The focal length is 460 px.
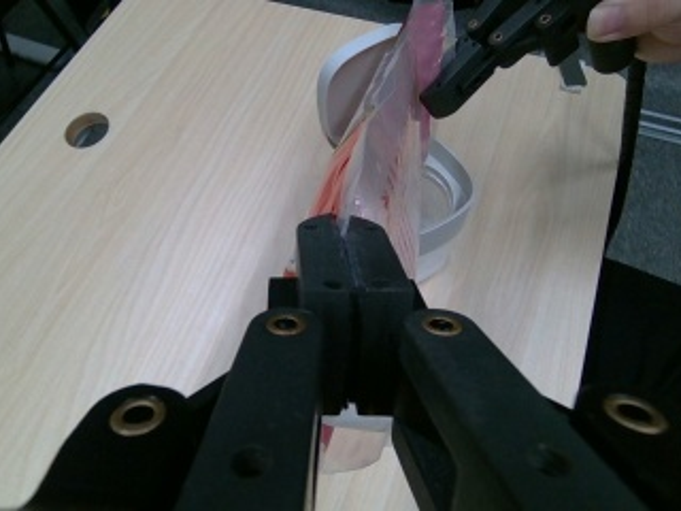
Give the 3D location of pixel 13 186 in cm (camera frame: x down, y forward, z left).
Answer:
(-7.1, 44.7, 33.5)

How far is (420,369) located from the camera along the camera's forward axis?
0.232ft

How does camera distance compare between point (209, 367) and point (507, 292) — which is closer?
point (209, 367)

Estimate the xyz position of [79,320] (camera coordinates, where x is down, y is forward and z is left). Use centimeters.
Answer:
(5.6, 38.3, 22.6)

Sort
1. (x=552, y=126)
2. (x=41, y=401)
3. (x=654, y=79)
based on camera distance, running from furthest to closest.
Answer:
(x=654, y=79) → (x=552, y=126) → (x=41, y=401)

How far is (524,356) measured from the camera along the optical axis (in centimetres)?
36.7

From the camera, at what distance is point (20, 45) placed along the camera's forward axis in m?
1.447

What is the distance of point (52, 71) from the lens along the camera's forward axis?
1404 millimetres

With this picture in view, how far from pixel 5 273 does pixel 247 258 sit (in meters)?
0.229

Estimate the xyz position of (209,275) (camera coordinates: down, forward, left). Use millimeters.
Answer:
(18, 400, 115)

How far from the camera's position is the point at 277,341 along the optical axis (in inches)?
2.85

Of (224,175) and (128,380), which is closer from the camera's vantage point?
(128,380)

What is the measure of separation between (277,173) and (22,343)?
272 millimetres

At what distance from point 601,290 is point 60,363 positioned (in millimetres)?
507

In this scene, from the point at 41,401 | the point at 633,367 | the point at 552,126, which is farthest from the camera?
the point at 552,126

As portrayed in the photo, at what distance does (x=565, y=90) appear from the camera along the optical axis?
1.586ft

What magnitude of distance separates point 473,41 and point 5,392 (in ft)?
1.404

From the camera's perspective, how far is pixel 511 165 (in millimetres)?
445

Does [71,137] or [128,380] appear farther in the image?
[71,137]

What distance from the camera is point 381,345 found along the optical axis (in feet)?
0.283

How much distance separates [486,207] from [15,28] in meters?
1.796

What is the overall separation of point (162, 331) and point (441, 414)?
357mm

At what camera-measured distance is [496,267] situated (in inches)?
15.75
